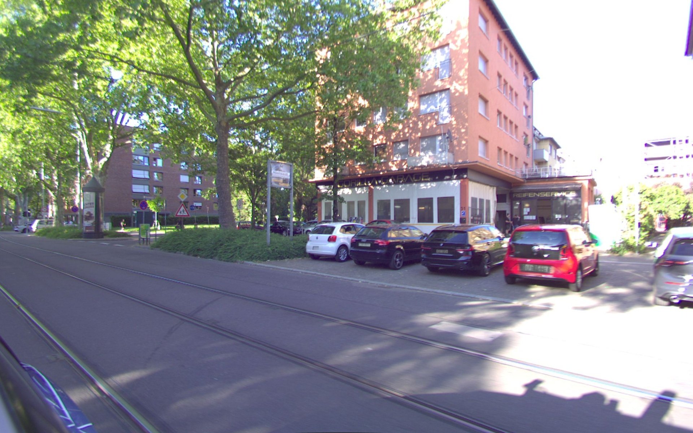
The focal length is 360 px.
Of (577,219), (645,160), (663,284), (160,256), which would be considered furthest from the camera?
(645,160)

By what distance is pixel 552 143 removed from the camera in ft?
156

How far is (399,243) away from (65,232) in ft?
120

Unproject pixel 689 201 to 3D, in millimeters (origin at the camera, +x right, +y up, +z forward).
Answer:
(28888, 1083, 29877)

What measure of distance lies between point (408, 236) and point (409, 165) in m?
12.4

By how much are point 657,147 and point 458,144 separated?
36490 mm

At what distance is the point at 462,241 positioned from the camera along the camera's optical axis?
32.6 feet

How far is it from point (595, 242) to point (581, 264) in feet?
7.19

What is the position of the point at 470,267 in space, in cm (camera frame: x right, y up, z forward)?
(351, -139, 979)

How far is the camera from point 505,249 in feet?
29.2

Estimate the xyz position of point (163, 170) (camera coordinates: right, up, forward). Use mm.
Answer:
(-39257, 9636, 79701)

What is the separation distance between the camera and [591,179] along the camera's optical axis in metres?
28.5

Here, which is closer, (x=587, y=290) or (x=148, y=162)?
(x=587, y=290)

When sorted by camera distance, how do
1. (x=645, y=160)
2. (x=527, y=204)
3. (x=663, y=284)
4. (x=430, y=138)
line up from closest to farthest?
(x=663, y=284), (x=430, y=138), (x=527, y=204), (x=645, y=160)

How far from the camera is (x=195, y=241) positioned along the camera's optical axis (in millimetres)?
16823

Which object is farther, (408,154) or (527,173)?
(527,173)

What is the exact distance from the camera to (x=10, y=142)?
1321 inches

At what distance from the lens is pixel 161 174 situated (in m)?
79.5

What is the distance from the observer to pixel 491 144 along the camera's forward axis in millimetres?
25894

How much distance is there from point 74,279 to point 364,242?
26.1 ft

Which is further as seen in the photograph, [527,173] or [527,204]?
[527,204]

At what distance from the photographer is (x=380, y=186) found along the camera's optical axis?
26.8m

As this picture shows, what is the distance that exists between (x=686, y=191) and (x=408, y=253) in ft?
120
